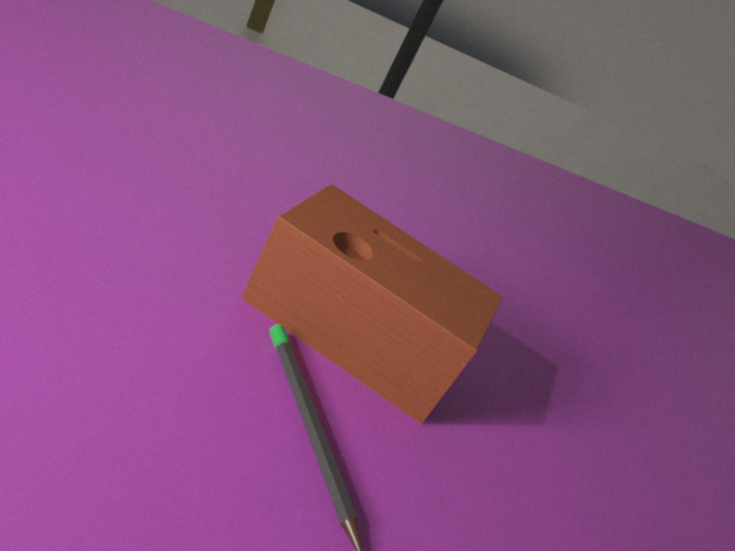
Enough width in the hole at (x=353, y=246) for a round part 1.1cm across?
Yes.

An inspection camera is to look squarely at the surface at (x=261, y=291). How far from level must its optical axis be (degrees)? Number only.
0

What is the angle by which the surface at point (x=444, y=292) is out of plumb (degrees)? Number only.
90

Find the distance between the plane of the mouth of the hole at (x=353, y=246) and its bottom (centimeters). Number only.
0.8

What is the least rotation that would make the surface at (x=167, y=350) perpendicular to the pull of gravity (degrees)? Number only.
0

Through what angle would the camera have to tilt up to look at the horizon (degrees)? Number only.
31

